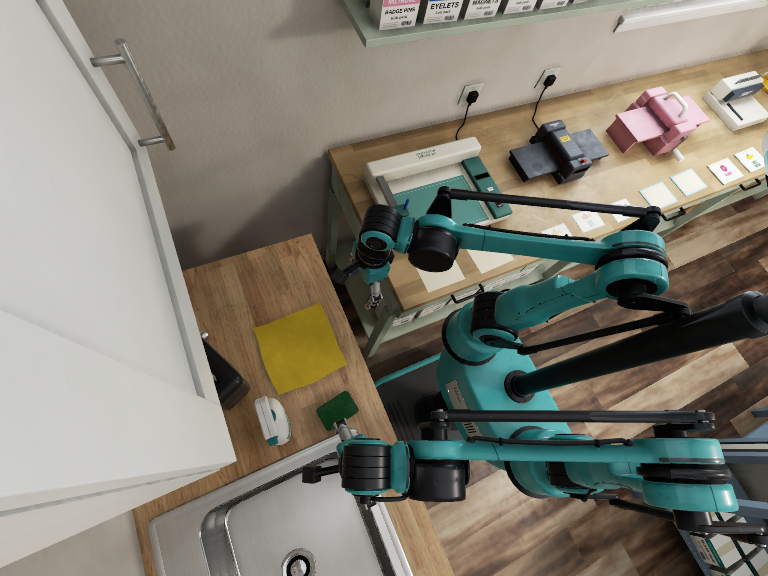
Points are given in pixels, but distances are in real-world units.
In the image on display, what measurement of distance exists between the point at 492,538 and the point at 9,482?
6.815ft

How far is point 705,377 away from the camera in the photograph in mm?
2279

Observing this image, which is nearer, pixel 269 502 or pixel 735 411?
pixel 269 502

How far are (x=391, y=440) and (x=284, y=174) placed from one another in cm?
99.1

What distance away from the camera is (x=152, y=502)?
0.88 m

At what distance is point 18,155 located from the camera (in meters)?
0.22

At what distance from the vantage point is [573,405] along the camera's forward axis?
6.834 ft

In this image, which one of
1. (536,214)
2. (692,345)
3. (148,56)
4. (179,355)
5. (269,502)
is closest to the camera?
(179,355)

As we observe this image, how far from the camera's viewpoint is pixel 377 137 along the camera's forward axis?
1.44 meters

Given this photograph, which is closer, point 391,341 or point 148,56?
point 148,56

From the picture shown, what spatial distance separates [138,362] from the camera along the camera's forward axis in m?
0.29

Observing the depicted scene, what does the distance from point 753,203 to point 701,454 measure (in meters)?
3.55

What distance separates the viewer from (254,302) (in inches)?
43.03

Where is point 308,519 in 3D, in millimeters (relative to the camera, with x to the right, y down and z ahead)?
(-208, 638, 1058)

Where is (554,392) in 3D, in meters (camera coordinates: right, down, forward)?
(0.930, 0.570, 2.094)

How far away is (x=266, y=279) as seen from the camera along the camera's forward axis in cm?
112.5

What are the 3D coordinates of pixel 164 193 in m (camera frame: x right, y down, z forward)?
(-0.718, -0.309, 1.255)

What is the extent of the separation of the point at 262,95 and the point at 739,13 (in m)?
2.13

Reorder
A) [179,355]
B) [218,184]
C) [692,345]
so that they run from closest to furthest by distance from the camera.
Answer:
1. [179,355]
2. [692,345]
3. [218,184]

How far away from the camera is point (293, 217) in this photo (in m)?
1.69

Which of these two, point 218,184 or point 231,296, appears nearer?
point 231,296

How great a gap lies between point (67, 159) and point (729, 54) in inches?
114.35

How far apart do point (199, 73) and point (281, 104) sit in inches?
9.41
